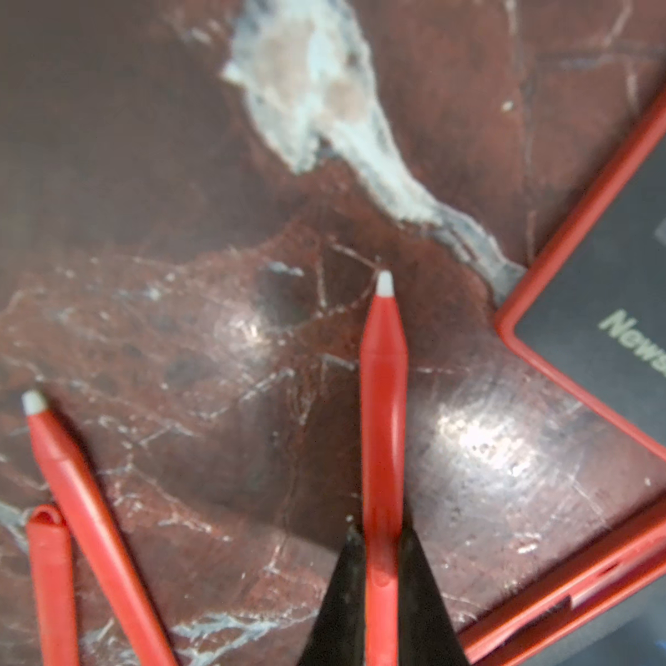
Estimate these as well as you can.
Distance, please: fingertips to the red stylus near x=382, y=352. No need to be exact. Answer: That's about 0.05 m.
